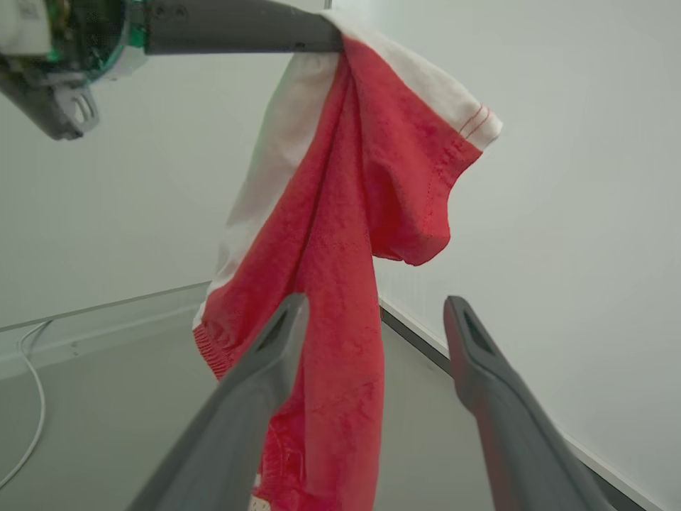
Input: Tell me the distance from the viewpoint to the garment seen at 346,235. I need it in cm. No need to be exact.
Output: ~16 cm
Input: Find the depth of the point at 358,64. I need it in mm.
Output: ~154 mm
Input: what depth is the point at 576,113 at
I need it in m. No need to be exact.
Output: ~0.55 m
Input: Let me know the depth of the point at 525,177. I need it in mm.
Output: ~639 mm
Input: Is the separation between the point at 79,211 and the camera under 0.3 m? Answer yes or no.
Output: No
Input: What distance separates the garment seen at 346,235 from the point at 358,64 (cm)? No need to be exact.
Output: ~7 cm
